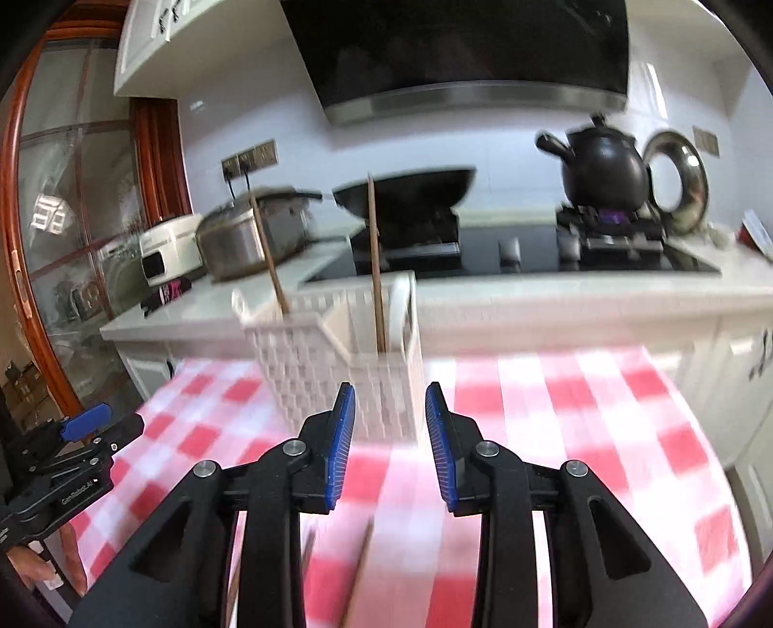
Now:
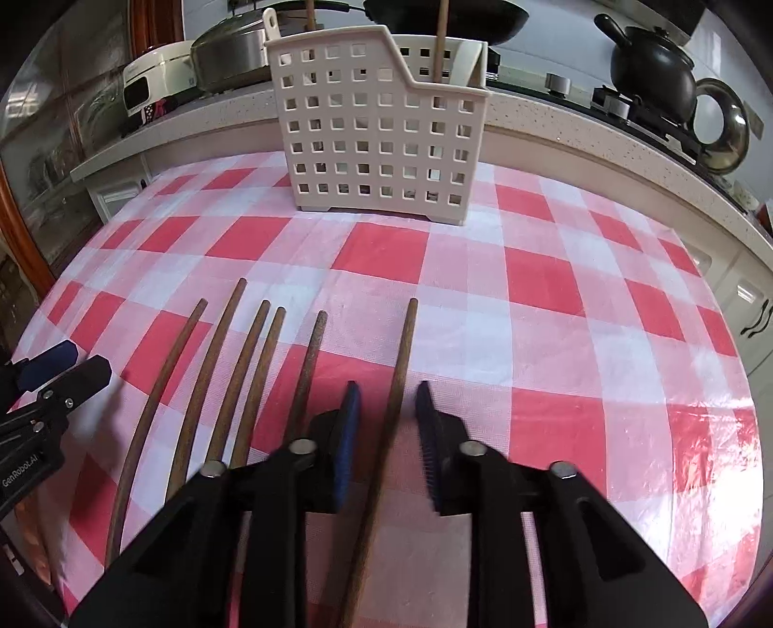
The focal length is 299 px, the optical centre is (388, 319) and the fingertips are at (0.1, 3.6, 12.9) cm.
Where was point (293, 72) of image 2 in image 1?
[267, 348]
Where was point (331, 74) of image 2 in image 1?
[293, 353]
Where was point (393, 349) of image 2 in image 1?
[357, 555]
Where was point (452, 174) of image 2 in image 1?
[397, 418]
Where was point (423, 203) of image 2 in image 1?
[383, 437]
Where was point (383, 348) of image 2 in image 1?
[351, 554]
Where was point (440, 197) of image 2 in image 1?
[394, 434]
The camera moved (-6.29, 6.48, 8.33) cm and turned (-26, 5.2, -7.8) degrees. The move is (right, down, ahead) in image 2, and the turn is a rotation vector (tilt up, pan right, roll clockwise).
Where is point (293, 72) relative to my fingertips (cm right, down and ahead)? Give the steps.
In image 1: (267, 348)
Lens distortion: too large to triangulate
Depth ≈ 13.8 cm
Right of the camera ≈ -6.2 cm
Down from the camera ≈ -16.2 cm
Offset = (right, down, depth) − fingertips = (-6.2, -16.2, 13.8) − (0.1, 3.6, 12.9) = (-6.3, -19.8, 0.9) cm
Would closing now pinch that exact spot? no
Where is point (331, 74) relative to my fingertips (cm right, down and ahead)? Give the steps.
In image 1: (293, 353)
Lens distortion: too large to triangulate
Depth ≈ 14.0 cm
Right of the camera ≈ -3.6 cm
Down from the camera ≈ -15.6 cm
Offset = (right, down, depth) − fingertips = (-3.6, -15.6, 14.0) − (0.1, 3.6, 12.9) = (-3.7, -19.2, 1.1) cm
Would closing now pinch that exact spot? no
